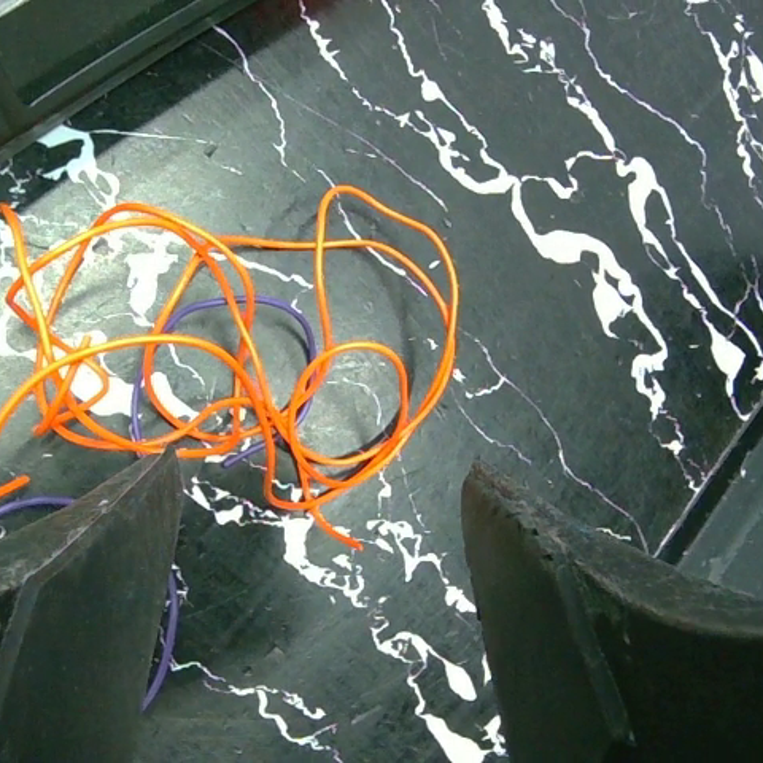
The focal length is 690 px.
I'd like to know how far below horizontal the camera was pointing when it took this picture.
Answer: 63 deg
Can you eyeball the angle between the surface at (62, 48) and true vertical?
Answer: 42 deg
